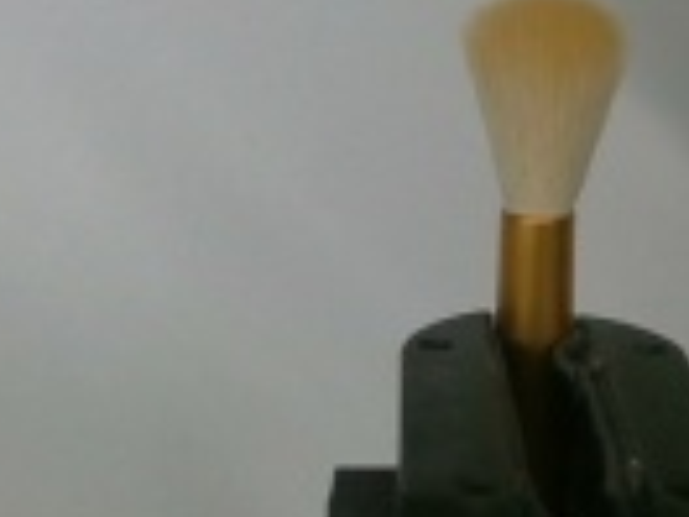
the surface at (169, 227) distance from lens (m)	0.185
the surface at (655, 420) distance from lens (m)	0.079
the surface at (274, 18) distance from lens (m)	0.182
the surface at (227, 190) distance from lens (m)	0.184
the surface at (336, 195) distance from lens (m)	0.182
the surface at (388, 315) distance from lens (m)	0.181
